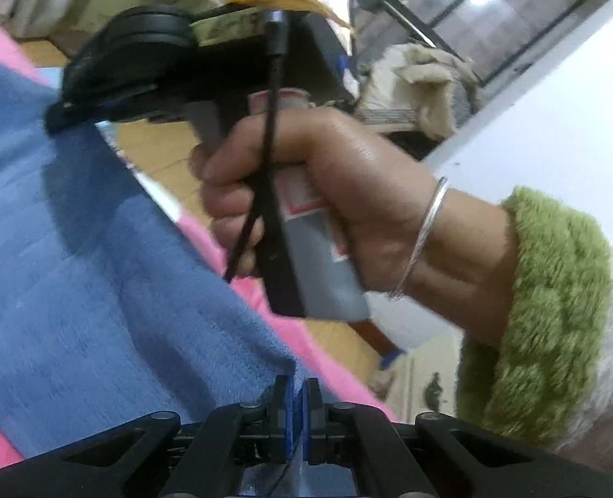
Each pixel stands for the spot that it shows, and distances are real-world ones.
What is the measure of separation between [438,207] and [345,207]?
35mm

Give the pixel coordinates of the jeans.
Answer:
[29,262]

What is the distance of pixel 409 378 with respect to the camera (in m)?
1.06

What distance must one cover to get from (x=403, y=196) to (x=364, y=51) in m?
2.72

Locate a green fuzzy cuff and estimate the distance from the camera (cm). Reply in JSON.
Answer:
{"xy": [549, 315], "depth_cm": 12.8}

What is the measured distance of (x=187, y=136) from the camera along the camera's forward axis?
1.46 m

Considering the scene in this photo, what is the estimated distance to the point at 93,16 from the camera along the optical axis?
1.41 meters

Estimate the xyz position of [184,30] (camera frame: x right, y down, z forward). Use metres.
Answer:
(-0.043, -0.080, 0.126)

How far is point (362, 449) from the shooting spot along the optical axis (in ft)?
0.25

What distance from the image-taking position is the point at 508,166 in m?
1.02

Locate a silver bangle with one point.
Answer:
(429,218)

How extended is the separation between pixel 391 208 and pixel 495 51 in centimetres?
287.9

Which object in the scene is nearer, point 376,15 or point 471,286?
point 471,286

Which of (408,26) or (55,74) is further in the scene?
(408,26)

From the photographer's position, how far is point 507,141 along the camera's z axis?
3.261ft

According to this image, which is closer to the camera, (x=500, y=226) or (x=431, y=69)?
(x=500, y=226)

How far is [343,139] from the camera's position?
140 millimetres

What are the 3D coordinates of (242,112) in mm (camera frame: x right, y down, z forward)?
(-25, -55, 156)

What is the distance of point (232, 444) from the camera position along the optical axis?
3.07 inches

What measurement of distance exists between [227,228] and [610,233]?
122.1 cm
